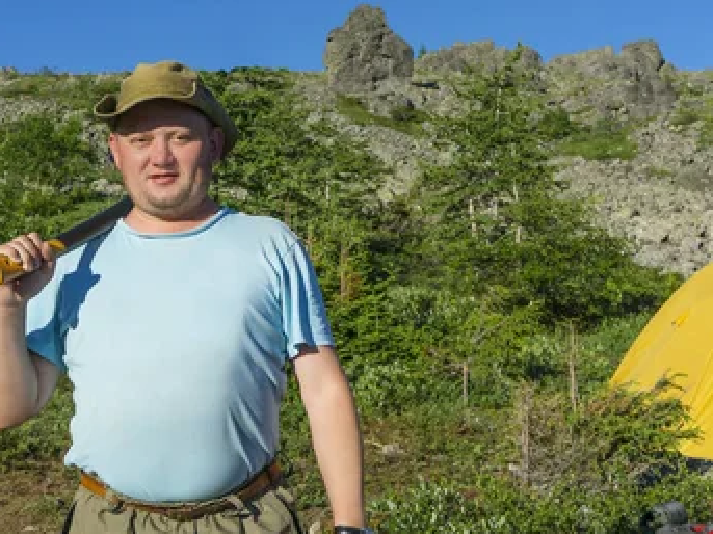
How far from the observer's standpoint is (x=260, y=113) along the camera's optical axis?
18.2m

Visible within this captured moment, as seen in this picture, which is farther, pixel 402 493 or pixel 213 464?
pixel 402 493

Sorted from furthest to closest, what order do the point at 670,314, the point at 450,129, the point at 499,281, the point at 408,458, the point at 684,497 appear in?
the point at 450,129 > the point at 499,281 > the point at 670,314 > the point at 408,458 > the point at 684,497

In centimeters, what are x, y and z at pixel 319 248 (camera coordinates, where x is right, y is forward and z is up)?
(-57, 1347, 29)

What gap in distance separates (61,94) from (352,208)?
38.5 metres

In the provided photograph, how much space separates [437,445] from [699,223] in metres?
17.1

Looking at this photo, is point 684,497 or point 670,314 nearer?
point 684,497

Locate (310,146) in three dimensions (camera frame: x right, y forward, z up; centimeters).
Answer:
(-105, 2005, 277)

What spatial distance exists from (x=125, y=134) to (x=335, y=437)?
3.44 ft

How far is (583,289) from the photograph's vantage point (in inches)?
608

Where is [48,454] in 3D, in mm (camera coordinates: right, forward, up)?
(-3079, 8824, -1871)

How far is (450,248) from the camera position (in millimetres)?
15420

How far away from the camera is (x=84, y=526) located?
2.56 meters

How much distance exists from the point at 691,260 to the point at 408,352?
12392 mm

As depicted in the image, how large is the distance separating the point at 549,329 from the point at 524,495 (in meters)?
8.62

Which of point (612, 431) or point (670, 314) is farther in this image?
point (670, 314)

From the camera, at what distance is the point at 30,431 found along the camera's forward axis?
9.25 metres

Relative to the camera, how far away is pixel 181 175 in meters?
2.46

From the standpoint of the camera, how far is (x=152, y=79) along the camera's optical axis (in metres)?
2.42

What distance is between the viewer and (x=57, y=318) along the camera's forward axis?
2532mm

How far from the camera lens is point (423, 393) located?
422 inches

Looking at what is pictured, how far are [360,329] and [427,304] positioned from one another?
4.46 metres

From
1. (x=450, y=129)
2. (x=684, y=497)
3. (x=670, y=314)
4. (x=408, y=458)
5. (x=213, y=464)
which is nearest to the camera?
(x=213, y=464)
